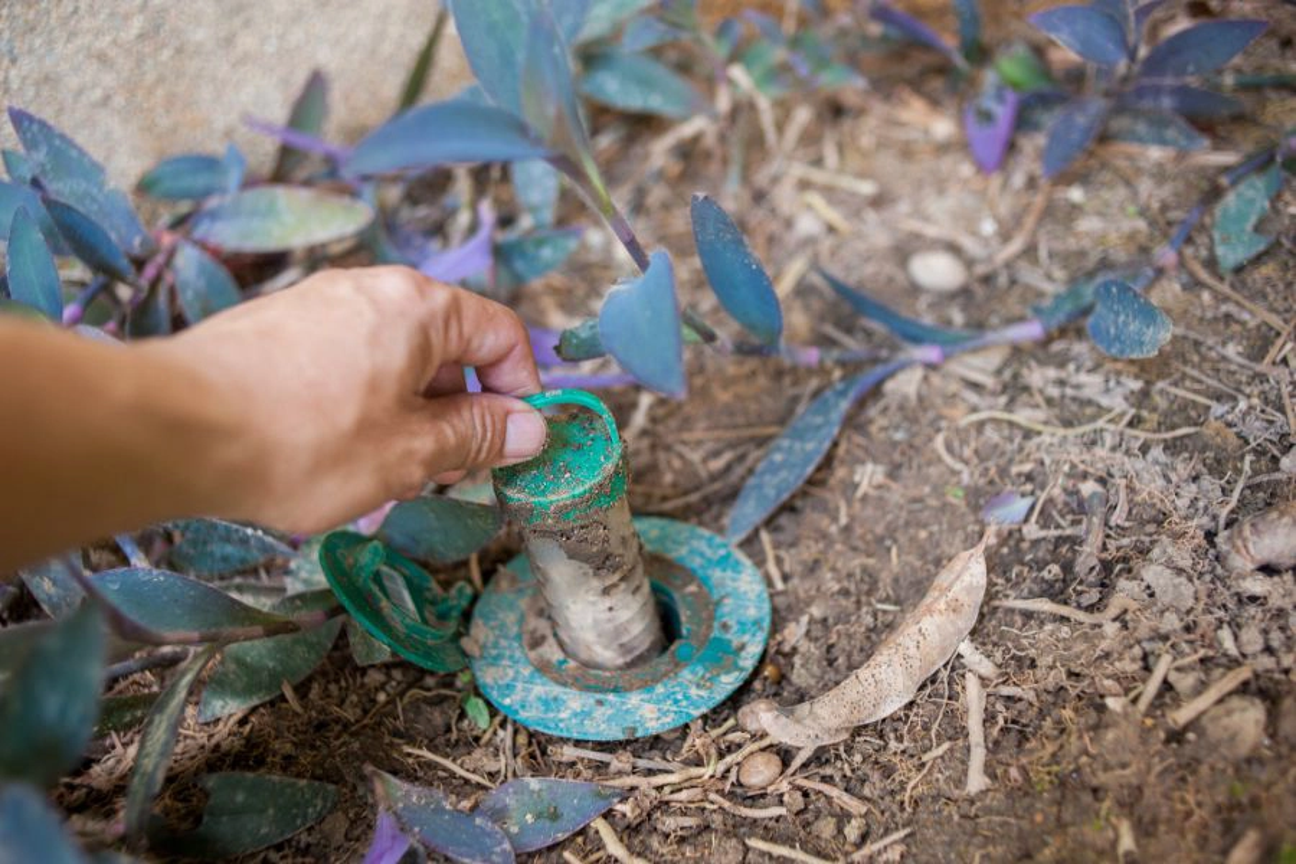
In this image, the depth of the round plastic disc is roughly 569 millimetres.
In this image, the depth of the dried seed pod seen at [886, 664] is roughly 543 millimetres.
In this image, the depth of the termite bait station is roughly 559 millimetres.
